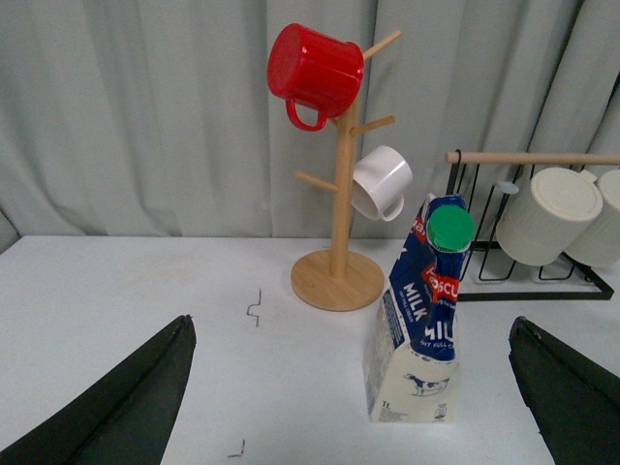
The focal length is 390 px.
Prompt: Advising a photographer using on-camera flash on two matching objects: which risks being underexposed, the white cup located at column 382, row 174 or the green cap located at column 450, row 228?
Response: the white cup

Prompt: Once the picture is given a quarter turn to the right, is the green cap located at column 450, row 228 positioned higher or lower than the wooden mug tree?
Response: lower

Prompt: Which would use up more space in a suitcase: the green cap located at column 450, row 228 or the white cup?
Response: the white cup

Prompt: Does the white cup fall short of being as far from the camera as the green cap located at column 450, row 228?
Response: no

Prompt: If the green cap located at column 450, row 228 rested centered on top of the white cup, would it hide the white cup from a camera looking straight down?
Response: no

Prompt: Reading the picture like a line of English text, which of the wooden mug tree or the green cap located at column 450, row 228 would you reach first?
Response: the wooden mug tree

